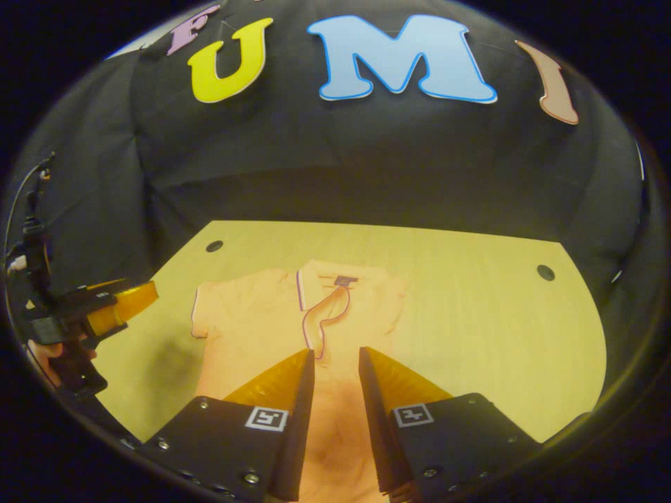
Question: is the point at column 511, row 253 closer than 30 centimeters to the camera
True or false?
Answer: False

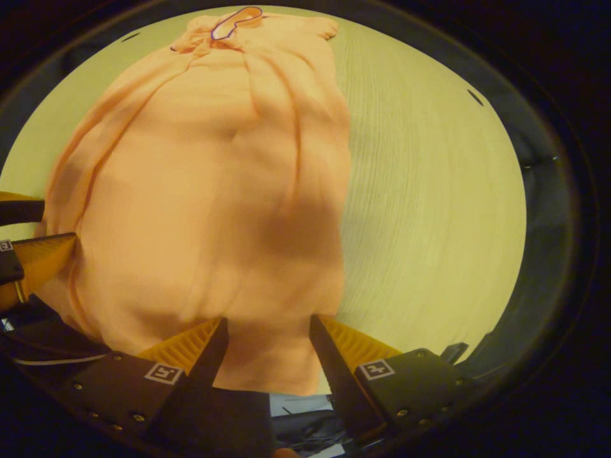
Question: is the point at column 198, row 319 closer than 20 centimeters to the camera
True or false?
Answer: True

